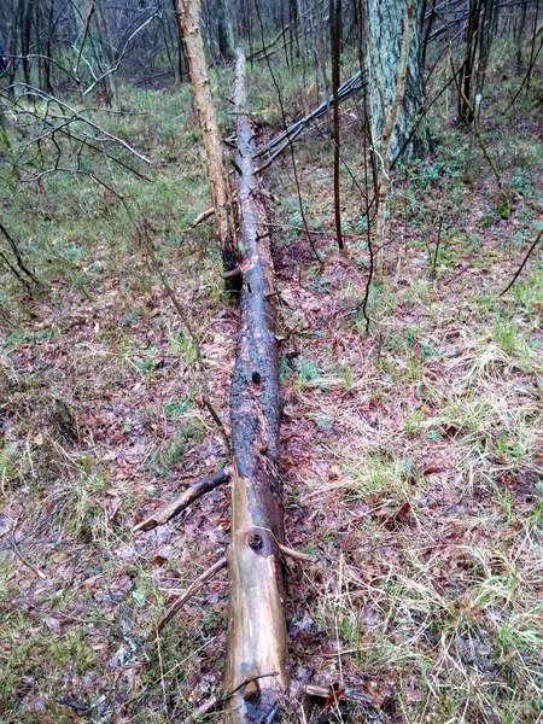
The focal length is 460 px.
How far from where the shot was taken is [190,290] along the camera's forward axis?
482cm

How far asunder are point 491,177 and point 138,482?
5.13 metres

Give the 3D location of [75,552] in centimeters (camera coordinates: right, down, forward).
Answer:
(-119, 115, 277)

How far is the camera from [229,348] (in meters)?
4.10

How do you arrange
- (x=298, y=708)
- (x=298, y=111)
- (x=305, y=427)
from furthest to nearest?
(x=298, y=111), (x=305, y=427), (x=298, y=708)

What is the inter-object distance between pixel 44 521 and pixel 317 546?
5.77 ft

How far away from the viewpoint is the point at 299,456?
10.1 feet

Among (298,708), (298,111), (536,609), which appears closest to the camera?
(298,708)

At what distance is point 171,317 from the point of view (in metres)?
4.47

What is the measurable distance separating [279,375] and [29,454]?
1878mm

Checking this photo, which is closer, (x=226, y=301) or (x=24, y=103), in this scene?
(x=226, y=301)

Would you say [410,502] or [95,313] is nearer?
[410,502]

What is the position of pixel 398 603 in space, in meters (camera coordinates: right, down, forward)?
(0.61, 1.17, 2.21)

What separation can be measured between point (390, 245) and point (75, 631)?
427 centimetres

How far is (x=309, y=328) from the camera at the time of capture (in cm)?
409

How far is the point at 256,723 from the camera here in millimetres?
1664

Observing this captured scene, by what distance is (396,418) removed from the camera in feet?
10.5

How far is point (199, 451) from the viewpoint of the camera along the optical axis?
325 cm

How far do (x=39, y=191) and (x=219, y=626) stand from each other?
6.68m

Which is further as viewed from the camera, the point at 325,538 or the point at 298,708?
the point at 325,538

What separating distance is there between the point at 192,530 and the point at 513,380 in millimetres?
2385

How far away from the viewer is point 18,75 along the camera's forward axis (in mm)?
13188

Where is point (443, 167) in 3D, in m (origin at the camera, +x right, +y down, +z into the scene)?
(2.12, -2.41, 5.66)
